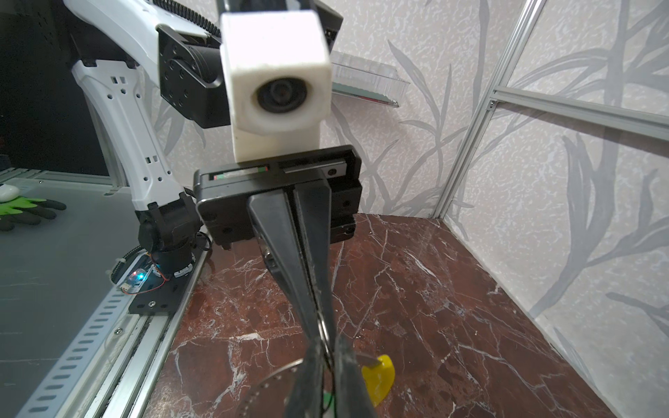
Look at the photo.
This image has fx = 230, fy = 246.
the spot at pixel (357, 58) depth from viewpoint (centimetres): 60.7
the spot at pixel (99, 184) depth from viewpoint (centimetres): 65.4
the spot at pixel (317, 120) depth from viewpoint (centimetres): 10.2
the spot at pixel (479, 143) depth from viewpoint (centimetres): 72.9
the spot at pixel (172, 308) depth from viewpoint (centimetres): 39.8
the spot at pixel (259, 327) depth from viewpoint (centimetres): 40.5
